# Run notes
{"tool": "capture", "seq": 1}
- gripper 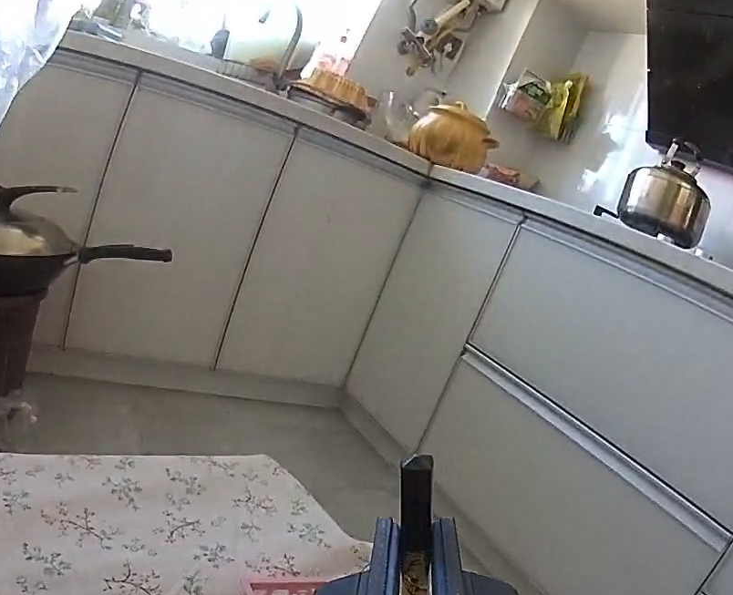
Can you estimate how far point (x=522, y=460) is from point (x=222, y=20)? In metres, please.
That's roughly 1.58 meters.
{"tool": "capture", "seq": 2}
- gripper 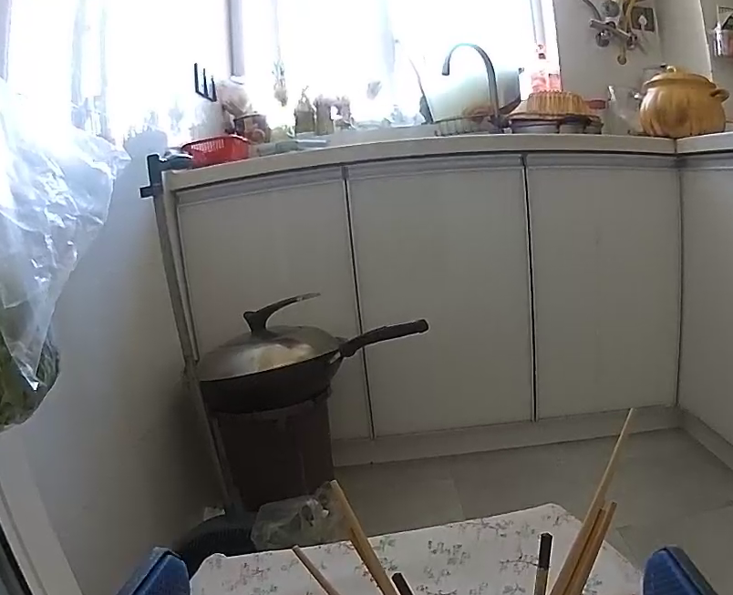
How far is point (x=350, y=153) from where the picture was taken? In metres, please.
1.24 meters from the camera.
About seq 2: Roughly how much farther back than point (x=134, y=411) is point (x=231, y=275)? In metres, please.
Estimated 0.33 meters.
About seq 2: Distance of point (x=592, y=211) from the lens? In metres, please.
Roughly 1.24 meters.
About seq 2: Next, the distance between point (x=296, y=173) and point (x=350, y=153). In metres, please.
Roughly 0.13 meters.
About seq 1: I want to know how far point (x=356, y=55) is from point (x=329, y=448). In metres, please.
Around 1.32 meters, point to point.
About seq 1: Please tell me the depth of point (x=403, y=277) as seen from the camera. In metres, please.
It's about 1.53 meters away.
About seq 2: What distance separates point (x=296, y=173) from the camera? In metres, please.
1.25 meters from the camera.
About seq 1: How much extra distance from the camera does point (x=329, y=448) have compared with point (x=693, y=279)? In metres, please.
Point (x=329, y=448) is farther by 0.59 meters.
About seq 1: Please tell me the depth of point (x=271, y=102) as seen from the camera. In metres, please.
I'd say 1.25 meters.
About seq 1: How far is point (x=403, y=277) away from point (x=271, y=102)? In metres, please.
Best guess: 0.59 meters.
